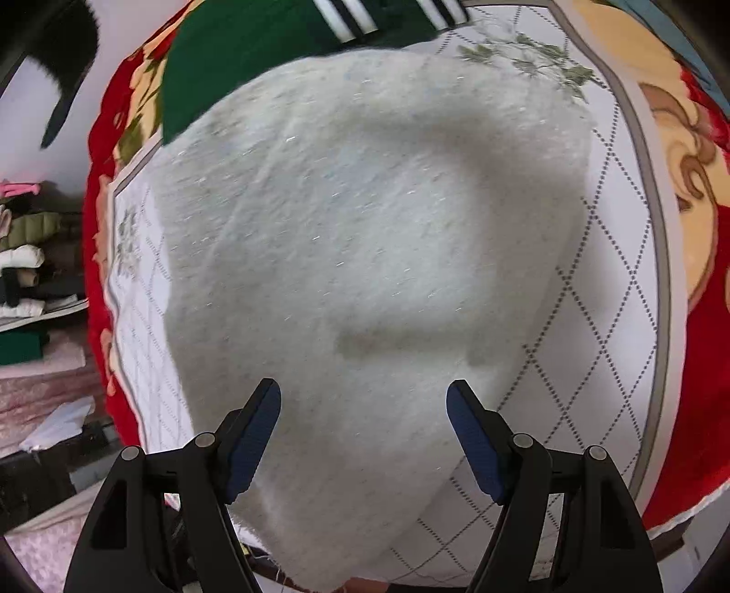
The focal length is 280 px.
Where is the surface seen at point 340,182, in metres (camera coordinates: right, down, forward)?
(-0.016, -0.088, 0.180)

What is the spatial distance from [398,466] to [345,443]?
4.5 centimetres

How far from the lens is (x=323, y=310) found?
7.74 inches

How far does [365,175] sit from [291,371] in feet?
0.51

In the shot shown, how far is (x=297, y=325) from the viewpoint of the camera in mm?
206

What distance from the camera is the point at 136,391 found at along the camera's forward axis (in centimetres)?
37.2

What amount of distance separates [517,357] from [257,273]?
0.650 feet

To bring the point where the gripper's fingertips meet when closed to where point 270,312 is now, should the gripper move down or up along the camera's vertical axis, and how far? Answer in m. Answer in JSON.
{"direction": "up", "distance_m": 0.034}

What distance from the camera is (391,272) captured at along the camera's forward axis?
175mm

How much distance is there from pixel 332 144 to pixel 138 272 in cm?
34.5

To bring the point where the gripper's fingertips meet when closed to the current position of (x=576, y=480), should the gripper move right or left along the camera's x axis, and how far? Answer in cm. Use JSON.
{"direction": "right", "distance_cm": 5.7}

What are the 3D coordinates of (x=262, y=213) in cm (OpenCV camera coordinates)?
(-8.1, -7.7, 20.6)

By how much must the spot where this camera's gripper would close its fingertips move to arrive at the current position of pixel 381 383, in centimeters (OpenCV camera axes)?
(1.1, 1.3, 5.8)

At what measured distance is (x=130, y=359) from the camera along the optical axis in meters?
0.36

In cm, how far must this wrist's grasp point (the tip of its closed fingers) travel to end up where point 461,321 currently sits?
7.3

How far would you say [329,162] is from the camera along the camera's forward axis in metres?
0.18

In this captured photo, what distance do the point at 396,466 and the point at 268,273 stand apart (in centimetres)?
17.9

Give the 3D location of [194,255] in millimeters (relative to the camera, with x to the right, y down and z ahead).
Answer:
(-169, -55, 240)

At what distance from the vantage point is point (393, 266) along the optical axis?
0.571ft

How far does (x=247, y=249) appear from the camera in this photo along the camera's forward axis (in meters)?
0.21

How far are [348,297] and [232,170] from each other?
16.1 cm

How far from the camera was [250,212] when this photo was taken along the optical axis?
21.0 centimetres
